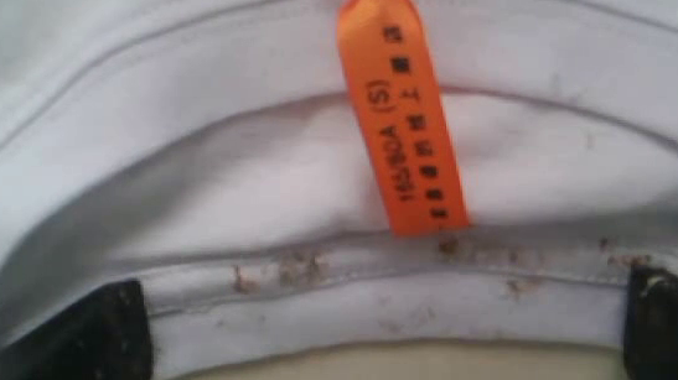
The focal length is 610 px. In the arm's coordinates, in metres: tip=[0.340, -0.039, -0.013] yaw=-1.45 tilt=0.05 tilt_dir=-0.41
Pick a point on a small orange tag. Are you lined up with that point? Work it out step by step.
Small orange tag: pixel (394, 92)
Spot straight below the gripper: (384, 307)
Gap right in the picture ~ 0.001 m
Gap up in the picture ~ 0.047 m
Picture right, in the arm's axes = (cos(yaw), sin(yaw)) = (cos(-1.45), sin(-1.45)) = (0.121, -0.993)
Picture up, in the arm's axes = (-sin(yaw), cos(yaw)) = (0.993, 0.121)
Move = gap right * picture right + gap up * picture up = 0.001 * (0.121, -0.993) + 0.047 * (0.993, 0.121) = (0.047, 0.005) m
New position = tip + move = (0.340, -0.039) + (0.047, 0.005) = (0.387, -0.034) m
Length of the move = sqrt(0.047**2 + 0.005**2) = 0.047 m
Lined up (within 0.02 m)? 0.047 >= 0.02, so no
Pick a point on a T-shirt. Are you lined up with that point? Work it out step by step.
T-shirt: pixel (174, 147)
Spot straight below the gripper: (384, 307)
Gap right in the picture ~ -0.040 m
Gap up in the picture ~ 0.033 m
Picture right, in the arm's axes = (cos(yaw), sin(yaw)) = (cos(-1.45), sin(-1.45)) = (0.121, -0.993)
Picture up, in the arm's axes = (-sin(yaw), cos(yaw)) = (0.993, 0.121)
Move = gap right * picture right + gap up * picture up = -0.040 * (0.121, -0.993) + 0.033 * (0.993, 0.121) = (0.028, 0.044) m
New position = tip + move = (0.340, -0.039) + (0.028, 0.044) = (0.368, 0.005) m
Length of the move = sqrt(0.028**2 + 0.044**2) = 0.052 m
Lined up (within 0.02 m)? 0.052 >= 0.02, so no
